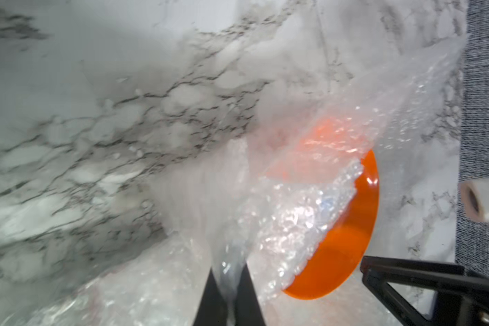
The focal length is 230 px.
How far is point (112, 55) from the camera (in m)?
0.14
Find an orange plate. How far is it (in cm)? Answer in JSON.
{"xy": [333, 263], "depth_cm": 20.6}
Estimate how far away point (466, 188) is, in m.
0.20
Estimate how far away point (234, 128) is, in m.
0.18
